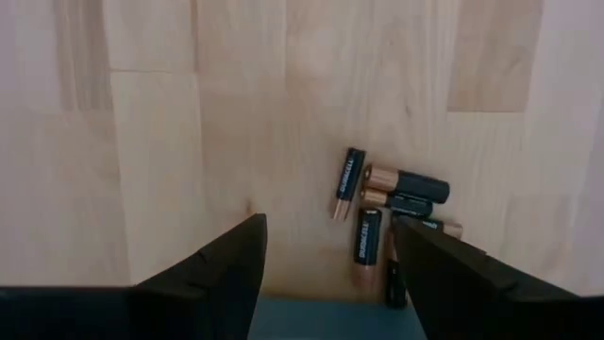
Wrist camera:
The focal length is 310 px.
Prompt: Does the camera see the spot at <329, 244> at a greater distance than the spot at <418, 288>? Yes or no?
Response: yes

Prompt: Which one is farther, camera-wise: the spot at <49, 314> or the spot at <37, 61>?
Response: spot at <37, 61>

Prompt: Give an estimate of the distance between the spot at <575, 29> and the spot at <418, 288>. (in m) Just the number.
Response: 0.186

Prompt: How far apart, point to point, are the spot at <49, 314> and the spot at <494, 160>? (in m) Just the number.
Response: 0.212

